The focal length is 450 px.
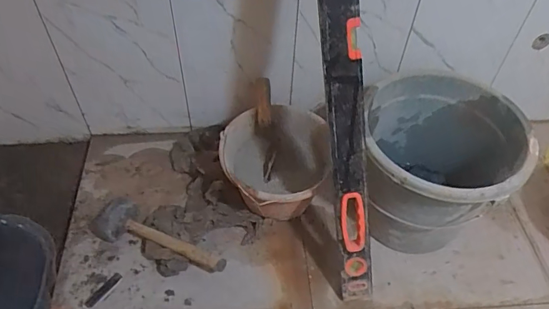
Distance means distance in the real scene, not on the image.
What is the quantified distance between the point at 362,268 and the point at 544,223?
1.582 feet

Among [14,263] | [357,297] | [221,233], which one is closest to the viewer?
[14,263]

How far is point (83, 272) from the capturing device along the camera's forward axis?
91.0 centimetres

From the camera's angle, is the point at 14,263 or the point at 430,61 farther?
the point at 430,61

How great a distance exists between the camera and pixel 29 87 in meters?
1.04

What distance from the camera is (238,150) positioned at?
42.41 inches

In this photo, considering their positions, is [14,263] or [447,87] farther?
[447,87]

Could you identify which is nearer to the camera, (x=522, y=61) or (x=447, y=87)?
(x=447, y=87)

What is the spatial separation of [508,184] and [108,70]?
84.5 cm

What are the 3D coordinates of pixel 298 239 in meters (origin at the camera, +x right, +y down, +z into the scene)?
(0.051, 0.183, 0.962)

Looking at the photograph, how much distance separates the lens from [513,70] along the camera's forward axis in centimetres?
105.0

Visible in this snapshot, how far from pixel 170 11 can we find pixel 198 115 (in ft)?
0.95

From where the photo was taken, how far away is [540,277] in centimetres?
92.4

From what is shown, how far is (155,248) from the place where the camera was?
2.979 feet

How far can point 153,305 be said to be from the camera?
87.2 cm

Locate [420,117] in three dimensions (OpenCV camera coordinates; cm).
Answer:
(31.8, -8.0, 96.7)

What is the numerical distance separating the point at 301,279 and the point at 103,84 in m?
0.63

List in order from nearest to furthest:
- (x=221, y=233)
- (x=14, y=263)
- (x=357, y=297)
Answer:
(x=14, y=263) < (x=357, y=297) < (x=221, y=233)

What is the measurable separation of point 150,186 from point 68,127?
0.889ft

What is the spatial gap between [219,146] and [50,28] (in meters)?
0.44

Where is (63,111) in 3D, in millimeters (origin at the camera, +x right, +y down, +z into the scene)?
(-519, -106, 1097)

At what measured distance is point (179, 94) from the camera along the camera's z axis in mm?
1086

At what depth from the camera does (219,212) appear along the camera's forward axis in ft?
3.23
